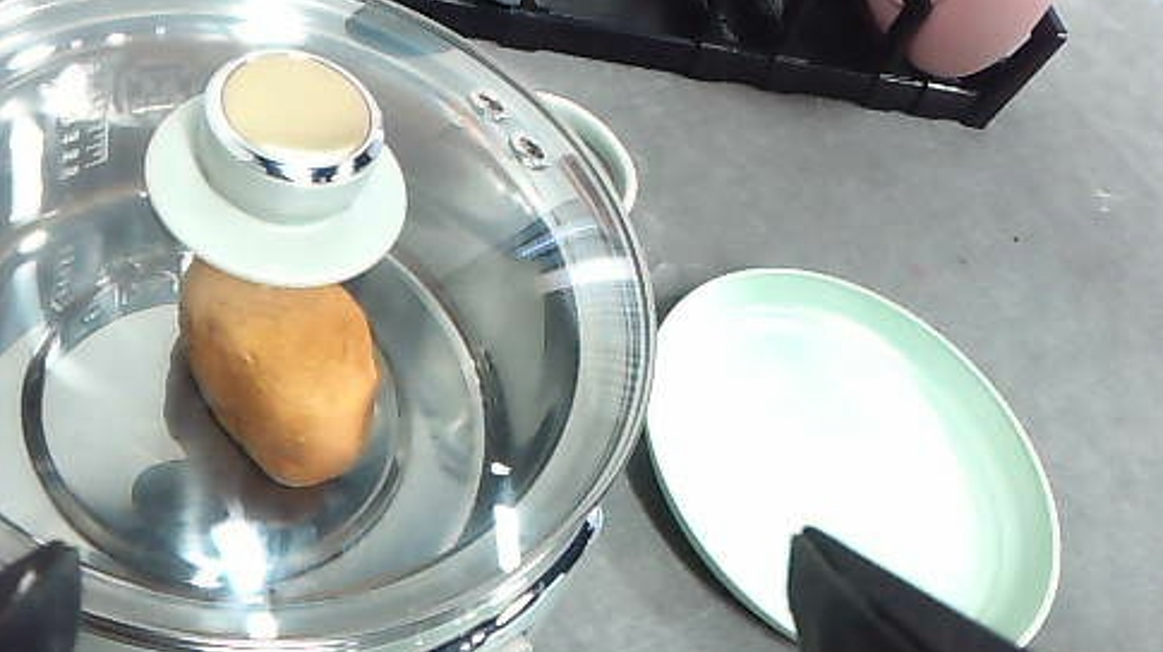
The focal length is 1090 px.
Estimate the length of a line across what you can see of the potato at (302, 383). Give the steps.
Real size ≈ 6.5 cm
Edges: (190, 362), (374, 397)
Size in the image = √((374 - 190)² + (397 - 362)²) = 187 px
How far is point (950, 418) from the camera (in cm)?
55.4
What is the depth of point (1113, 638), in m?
0.508
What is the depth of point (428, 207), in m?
0.418
